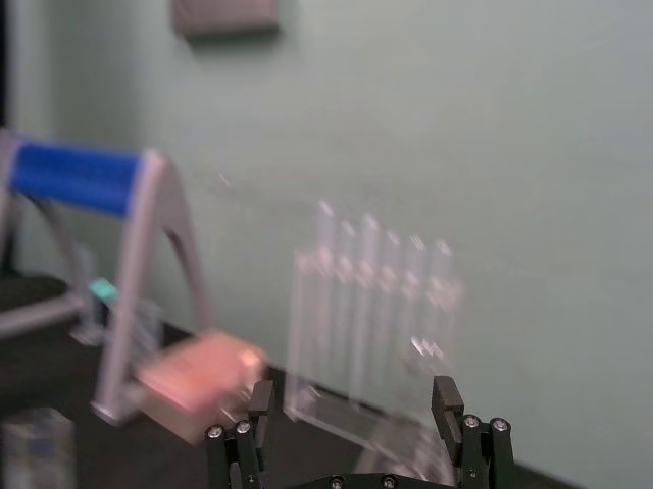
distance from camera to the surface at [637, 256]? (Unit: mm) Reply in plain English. Relative to the camera, the surface at [637, 256] sits at a depth of 529 mm.
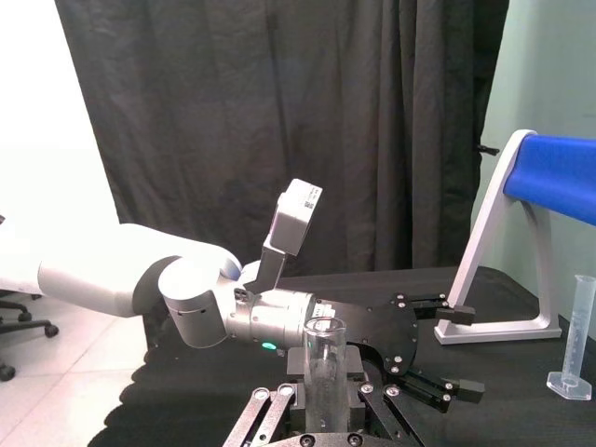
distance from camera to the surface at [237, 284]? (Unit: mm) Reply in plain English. Relative to the camera, the surface at [237, 284] sits at a depth of 333 mm.
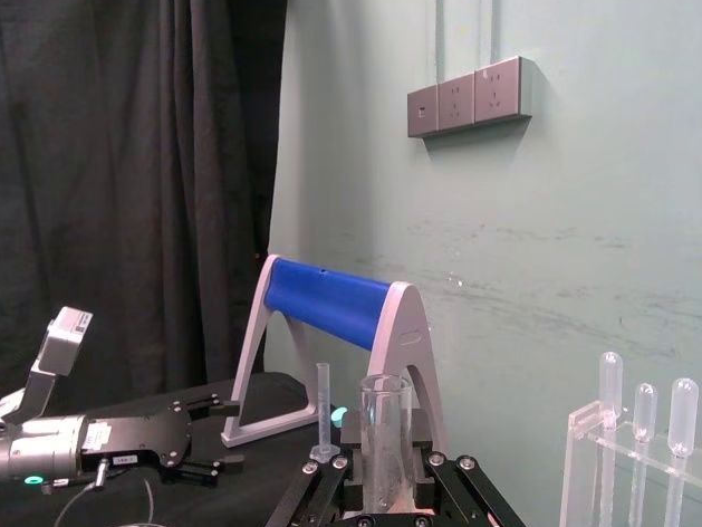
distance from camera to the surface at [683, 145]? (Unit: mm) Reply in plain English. Relative to the camera, the surface at [683, 145] sits at a depth of 535 mm.
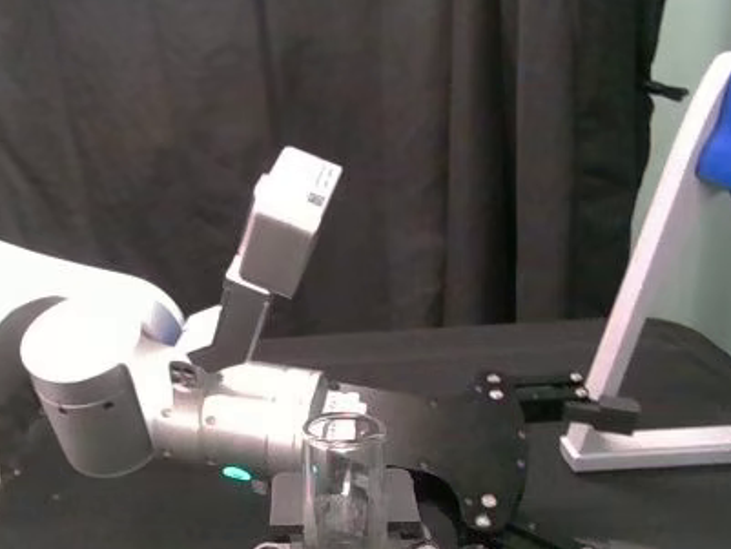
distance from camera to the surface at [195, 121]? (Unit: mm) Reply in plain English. Relative to the camera, the surface at [195, 121] sits at a depth of 1149 mm.
